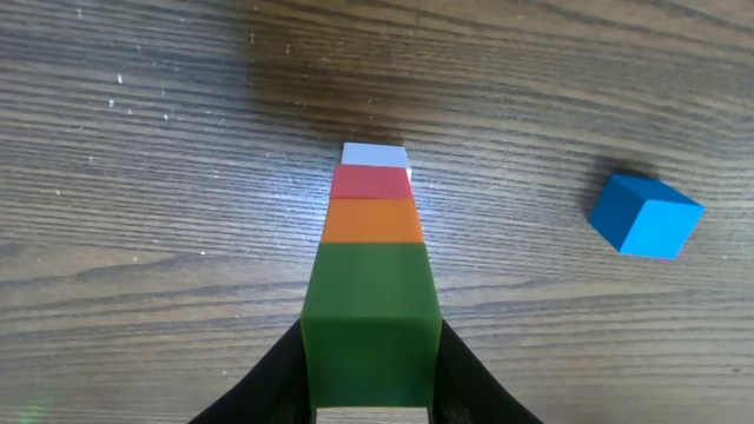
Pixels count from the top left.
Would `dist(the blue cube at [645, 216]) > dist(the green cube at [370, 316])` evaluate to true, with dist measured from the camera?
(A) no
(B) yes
(B)
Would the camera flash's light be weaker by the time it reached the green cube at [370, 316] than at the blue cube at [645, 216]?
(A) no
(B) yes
(A)
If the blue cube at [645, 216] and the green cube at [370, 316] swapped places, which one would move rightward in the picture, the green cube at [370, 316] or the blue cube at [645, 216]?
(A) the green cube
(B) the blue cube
(A)
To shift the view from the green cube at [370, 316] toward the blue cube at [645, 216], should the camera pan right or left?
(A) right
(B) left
(A)
